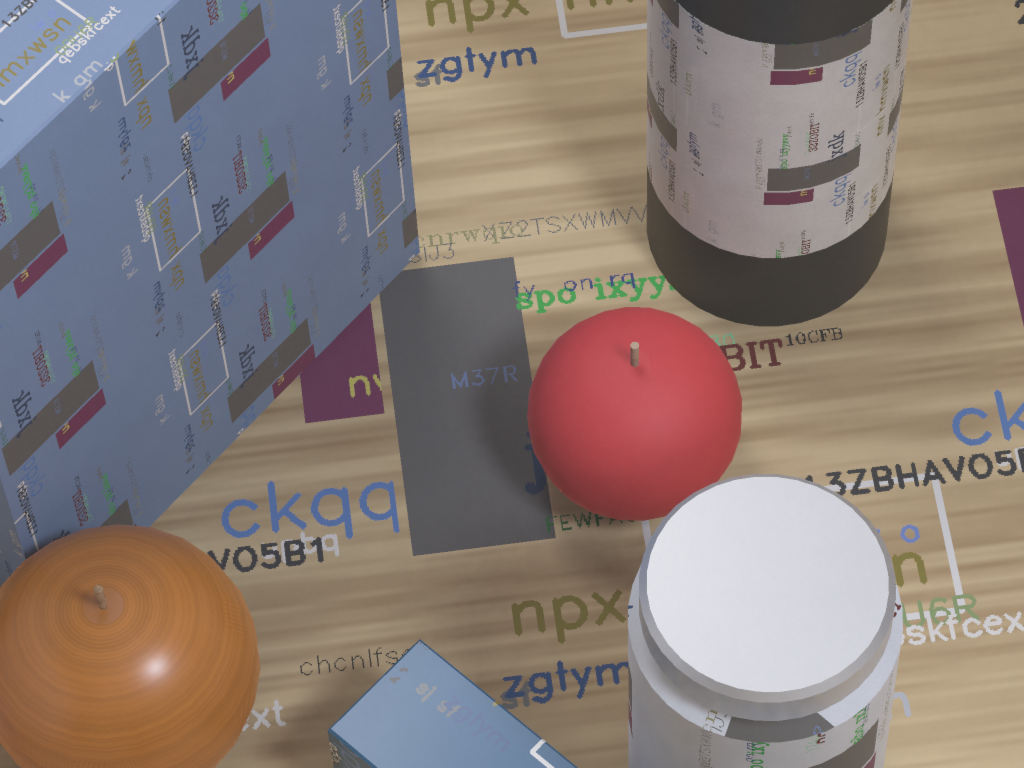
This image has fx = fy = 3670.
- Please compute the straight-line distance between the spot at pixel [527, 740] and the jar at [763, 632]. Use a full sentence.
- The distance of the spot at pixel [527, 740] from the jar at [763, 632] is about 110 millimetres.
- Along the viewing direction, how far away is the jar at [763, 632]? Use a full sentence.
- The jar at [763, 632] lies at roughly 939 millimetres from the camera.
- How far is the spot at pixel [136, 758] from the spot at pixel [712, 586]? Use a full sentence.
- The Euclidean distance from the spot at pixel [136, 758] to the spot at pixel [712, 586] measures 178 millimetres.
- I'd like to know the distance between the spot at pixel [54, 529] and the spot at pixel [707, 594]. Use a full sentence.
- The segment joining the spot at pixel [54, 529] and the spot at pixel [707, 594] has a length of 215 millimetres.
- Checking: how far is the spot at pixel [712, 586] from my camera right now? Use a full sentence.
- The camera sees the spot at pixel [712, 586] at a depth of 946 millimetres.
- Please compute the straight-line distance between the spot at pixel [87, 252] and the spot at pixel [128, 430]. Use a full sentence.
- Taking depth into account, the spot at pixel [87, 252] and the spot at pixel [128, 430] are 95 millimetres apart.
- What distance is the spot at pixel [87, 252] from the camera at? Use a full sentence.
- In this image, the depth of the spot at pixel [87, 252] is roughly 979 millimetres.
